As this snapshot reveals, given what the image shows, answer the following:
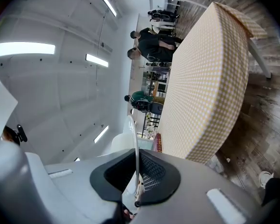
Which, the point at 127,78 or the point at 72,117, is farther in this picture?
the point at 127,78

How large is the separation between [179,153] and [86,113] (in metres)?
3.844

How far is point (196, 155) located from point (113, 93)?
4565mm

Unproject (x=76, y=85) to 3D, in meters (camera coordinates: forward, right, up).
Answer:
(2.170, -2.434, 1.030)

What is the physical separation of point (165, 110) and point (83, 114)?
346.3 centimetres

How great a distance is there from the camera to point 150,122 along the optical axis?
150.67 inches

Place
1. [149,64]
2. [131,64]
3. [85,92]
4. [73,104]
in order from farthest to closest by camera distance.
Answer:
[149,64] > [131,64] > [85,92] > [73,104]

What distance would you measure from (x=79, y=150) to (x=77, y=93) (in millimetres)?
2553

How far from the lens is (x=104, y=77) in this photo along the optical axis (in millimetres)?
3641

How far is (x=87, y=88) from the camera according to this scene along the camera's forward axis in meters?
2.744

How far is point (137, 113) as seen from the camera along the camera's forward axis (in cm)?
870.4

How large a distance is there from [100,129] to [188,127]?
15.724ft

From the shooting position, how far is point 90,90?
298.6 cm

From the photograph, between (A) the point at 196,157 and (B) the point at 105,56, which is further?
(B) the point at 105,56

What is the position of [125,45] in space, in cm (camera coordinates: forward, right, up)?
(316.7, -77.0, 368.0)

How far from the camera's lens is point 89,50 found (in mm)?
2096

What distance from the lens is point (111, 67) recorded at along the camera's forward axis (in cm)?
366.2

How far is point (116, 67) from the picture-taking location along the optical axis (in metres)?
3.666

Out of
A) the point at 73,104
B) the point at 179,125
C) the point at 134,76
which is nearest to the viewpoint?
the point at 179,125

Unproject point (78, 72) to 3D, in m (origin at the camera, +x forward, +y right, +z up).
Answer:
(2.056, -2.328, 1.514)

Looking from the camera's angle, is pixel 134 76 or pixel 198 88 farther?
pixel 134 76

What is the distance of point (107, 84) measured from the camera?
401.1 centimetres

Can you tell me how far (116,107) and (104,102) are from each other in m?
0.845
